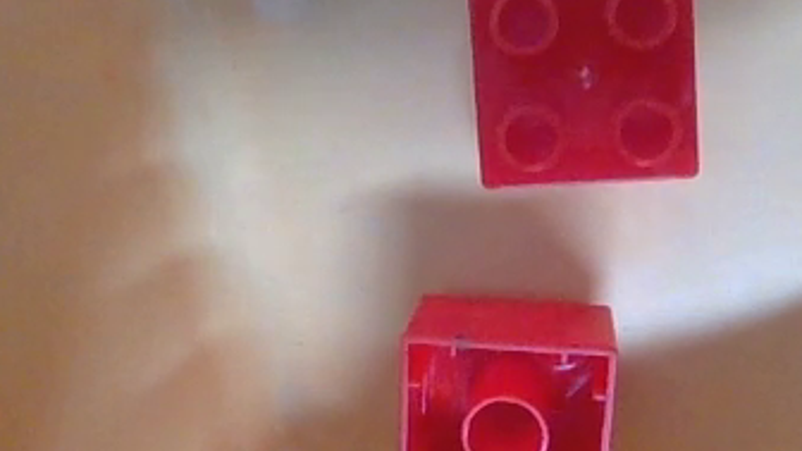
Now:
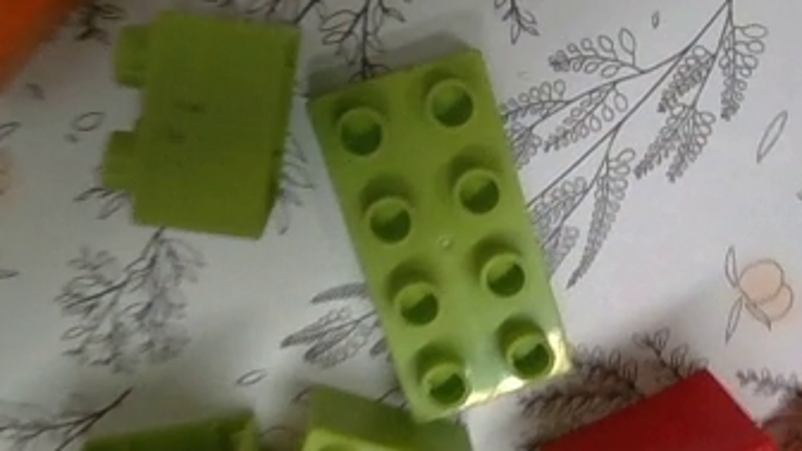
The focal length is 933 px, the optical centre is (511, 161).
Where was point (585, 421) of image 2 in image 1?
out of view
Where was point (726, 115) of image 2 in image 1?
out of view
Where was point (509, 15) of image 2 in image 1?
out of view
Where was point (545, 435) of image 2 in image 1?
out of view
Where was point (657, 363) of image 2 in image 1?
out of view
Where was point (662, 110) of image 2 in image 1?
out of view
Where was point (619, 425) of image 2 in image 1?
out of view
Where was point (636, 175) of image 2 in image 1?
out of view
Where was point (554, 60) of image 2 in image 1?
out of view
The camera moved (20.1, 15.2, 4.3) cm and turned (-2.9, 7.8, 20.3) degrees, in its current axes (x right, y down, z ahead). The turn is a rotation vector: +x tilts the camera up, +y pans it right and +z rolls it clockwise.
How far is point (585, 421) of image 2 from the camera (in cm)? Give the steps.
Same point in image 1: out of view, so can't triangulate
Estimated depth ≈ 18.7 cm
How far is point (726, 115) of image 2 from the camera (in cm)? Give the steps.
Same point in image 1: out of view, so can't triangulate
Estimated depth ≈ 18.0 cm
